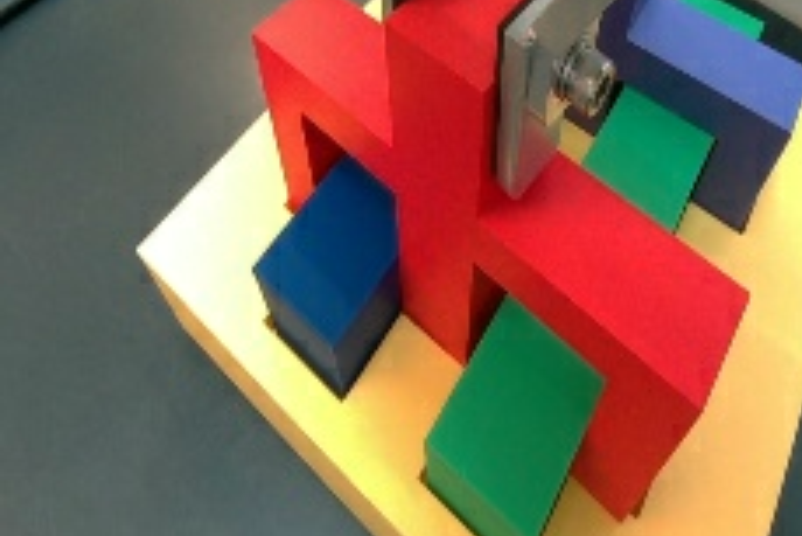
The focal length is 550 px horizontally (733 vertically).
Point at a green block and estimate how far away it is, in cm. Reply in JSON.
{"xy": [502, 446], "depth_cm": 15.2}
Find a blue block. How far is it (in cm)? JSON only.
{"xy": [327, 282], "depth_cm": 17.7}
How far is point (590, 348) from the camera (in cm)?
13.5
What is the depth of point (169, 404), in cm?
24.4
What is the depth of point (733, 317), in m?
0.128
